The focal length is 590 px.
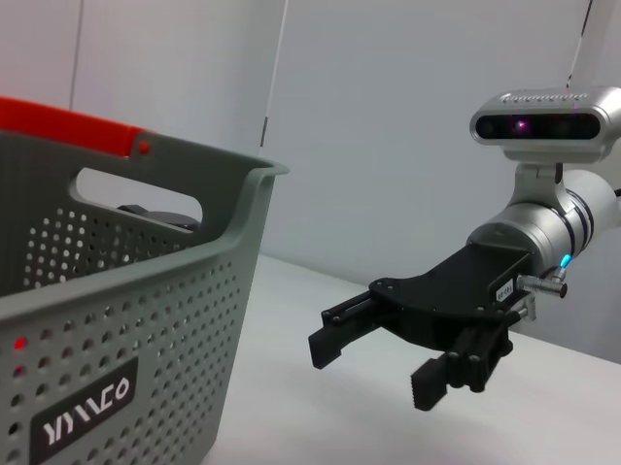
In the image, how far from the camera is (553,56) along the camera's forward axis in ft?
2.582

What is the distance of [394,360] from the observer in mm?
612

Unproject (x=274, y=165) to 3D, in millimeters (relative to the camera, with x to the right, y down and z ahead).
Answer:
(-23, -42, 373)

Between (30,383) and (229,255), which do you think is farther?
(229,255)

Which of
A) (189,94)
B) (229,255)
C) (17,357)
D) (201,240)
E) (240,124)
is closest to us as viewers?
(17,357)

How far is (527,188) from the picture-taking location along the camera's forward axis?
46.2 centimetres

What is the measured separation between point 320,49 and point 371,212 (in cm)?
24.6

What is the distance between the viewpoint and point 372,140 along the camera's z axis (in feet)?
2.816

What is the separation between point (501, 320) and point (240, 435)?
0.197 m

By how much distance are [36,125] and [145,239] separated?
119 millimetres

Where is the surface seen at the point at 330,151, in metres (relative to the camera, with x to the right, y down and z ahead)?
(0.030, -0.119, 0.876)

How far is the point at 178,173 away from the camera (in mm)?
418

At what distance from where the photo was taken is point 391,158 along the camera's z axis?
0.855m

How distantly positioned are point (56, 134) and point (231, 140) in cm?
37.9

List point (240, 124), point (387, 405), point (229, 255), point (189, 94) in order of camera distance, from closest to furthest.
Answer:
point (229, 255)
point (387, 405)
point (189, 94)
point (240, 124)

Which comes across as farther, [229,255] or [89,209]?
[89,209]

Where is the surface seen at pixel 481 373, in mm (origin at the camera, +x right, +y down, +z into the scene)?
(99, 82, 347)

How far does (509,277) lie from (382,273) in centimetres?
47.6

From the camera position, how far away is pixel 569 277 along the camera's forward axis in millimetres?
835

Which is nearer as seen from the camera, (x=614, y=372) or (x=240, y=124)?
(x=614, y=372)

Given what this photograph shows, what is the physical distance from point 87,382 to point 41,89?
0.348m

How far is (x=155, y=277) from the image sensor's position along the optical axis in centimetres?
24.9

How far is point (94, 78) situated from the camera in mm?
545
